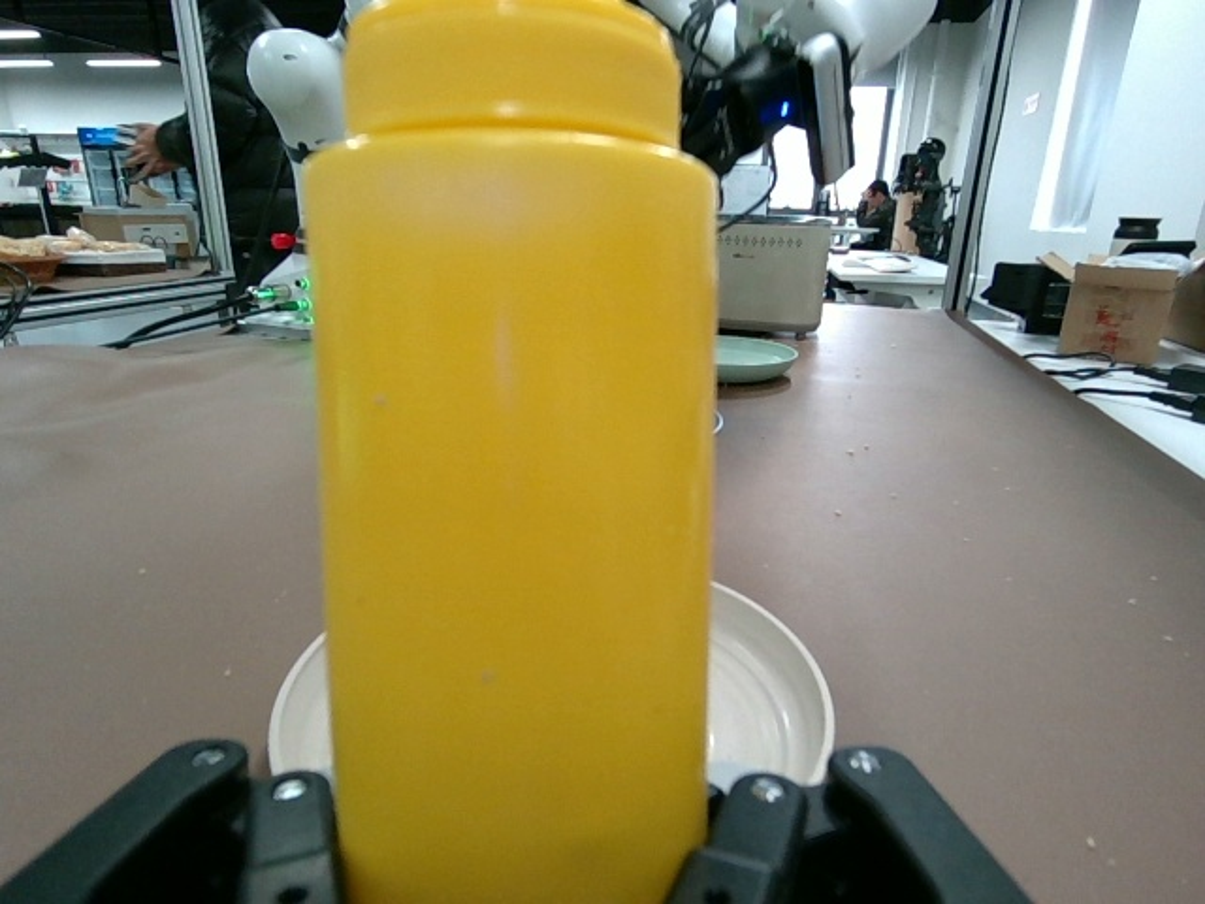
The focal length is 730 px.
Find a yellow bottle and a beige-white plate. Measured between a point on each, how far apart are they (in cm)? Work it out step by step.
Yellow bottle: pixel (513, 236), depth ≈ 7.0 cm
Beige-white plate: pixel (767, 692), depth ≈ 28.5 cm
Difference across the image ≈ 13.5 cm
Depth difference = 28.5 - 7.0 = 21.5 cm
Total distance = sqrt(difference across the image^2 + depth difference^2) = sqrt(13.5^2 + 21.5^2) = 25.4 cm
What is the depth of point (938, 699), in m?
0.304
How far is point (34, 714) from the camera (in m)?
0.280
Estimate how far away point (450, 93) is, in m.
0.074
